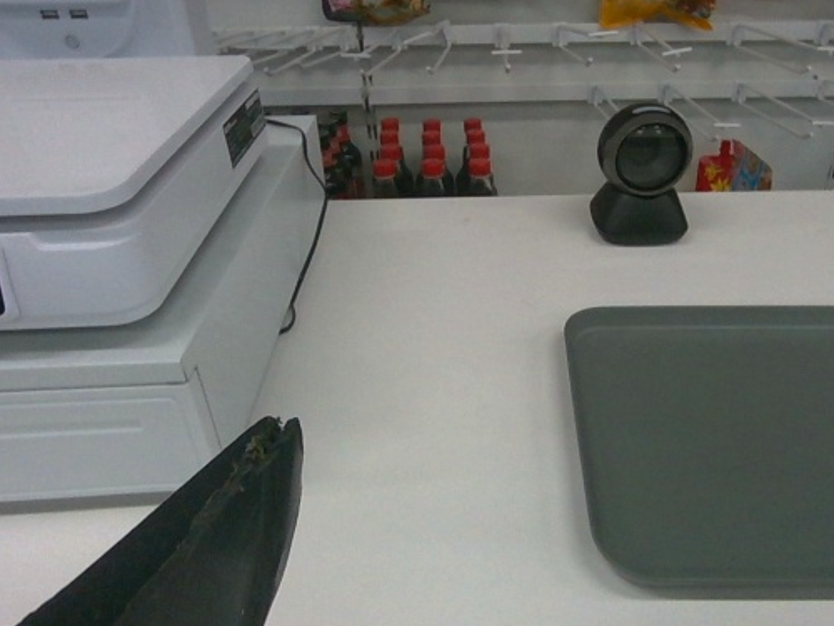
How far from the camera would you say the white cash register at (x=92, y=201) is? 30.6 centimetres.
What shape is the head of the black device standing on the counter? Round
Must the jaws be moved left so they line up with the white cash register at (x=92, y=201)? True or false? True.
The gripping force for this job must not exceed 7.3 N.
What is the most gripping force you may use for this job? 7.3 N
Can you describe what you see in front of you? A white counter holds a gray tray, a small black round-headed device and stacked white equipment, with wall hooks and red-capped bottles behind it.
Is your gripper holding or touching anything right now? No, the gripper doesn't appear to be holding or touching anything.
